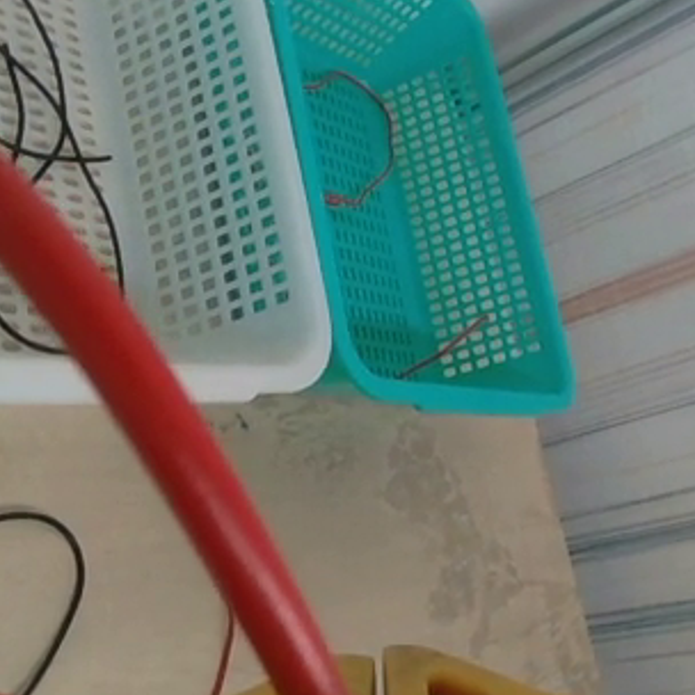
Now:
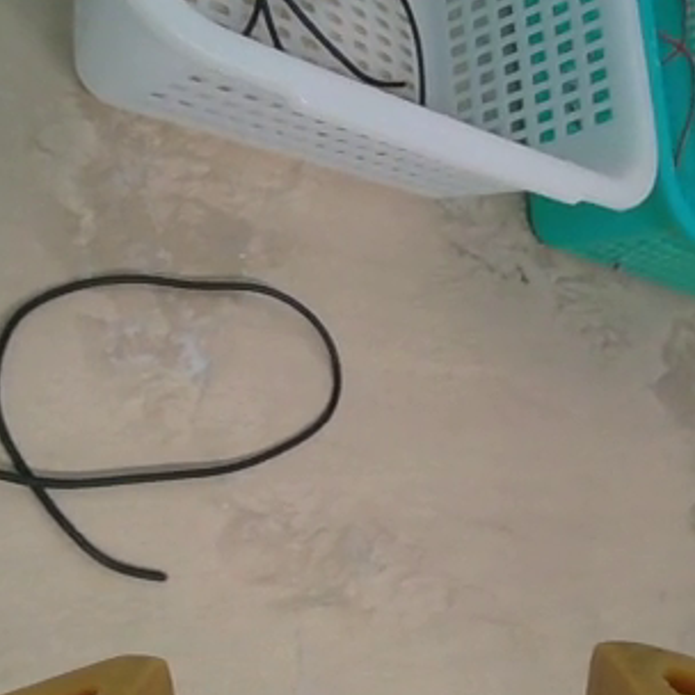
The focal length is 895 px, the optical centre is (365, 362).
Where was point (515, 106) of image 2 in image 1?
[208, 284]
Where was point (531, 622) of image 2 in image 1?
out of view
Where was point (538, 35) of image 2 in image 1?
[222, 218]
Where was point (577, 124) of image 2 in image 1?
[261, 303]
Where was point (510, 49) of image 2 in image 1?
[200, 230]
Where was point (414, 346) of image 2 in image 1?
[135, 519]
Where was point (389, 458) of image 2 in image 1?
[117, 635]
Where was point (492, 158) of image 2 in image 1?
hidden
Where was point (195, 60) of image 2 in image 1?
out of view
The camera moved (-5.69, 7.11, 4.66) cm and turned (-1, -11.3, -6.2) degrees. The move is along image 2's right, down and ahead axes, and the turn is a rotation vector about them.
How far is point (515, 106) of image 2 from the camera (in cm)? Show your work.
In image 1: (208, 284)
Lens distortion: small
Corrected for the turn = (208, 284) rotated by (1, 11.3, 6.2) degrees = (396, 263)
Disparity in y = 263 - 106 = 157 px
Pixels from centre = 263 - 362 = -99 px
Depth = (focal length × move down - pixels from centre × move ahead) / disparity = (895 × 7.11 - (-99) × 4.66) / 157 = (6363.45 - (-461.34)) / 157 = 6824.79 / 157 = 43.5 cm
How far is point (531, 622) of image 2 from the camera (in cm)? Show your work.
In image 1: out of view, so can't triangulate
Depth ≈ 43.6 cm
